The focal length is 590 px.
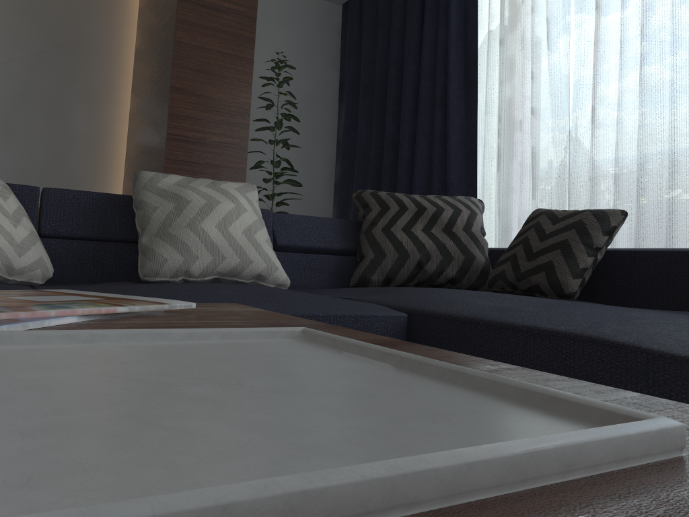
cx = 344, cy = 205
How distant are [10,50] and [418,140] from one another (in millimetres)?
2666

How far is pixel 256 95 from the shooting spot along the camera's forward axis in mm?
4508

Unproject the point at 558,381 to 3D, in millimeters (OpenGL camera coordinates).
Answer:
(129, -106, -359)

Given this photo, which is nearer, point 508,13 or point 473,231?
point 473,231

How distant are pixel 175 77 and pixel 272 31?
5.44 ft

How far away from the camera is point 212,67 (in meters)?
3.25

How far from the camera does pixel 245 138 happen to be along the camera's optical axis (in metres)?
3.33

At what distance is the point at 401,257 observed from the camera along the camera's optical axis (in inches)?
91.9

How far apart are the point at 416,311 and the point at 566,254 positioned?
2.32 feet

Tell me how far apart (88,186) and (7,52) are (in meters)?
0.97

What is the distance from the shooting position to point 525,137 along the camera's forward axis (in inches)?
127

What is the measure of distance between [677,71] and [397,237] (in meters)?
1.41

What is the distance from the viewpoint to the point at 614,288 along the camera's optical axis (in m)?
1.99

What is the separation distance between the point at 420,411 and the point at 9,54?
168 inches

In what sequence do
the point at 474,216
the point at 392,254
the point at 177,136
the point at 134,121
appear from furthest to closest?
the point at 134,121, the point at 177,136, the point at 474,216, the point at 392,254

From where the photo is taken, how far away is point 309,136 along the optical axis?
4726 millimetres

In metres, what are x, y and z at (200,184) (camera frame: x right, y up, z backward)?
(-0.50, 0.07, -2.06)

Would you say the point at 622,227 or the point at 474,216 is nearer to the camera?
the point at 474,216

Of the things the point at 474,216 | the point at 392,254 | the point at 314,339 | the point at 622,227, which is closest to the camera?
the point at 314,339

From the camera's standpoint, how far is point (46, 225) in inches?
74.8

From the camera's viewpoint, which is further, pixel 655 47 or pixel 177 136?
pixel 177 136

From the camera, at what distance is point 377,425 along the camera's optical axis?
0.73 feet

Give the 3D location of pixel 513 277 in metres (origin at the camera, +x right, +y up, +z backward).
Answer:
(0.60, -0.25, -2.09)
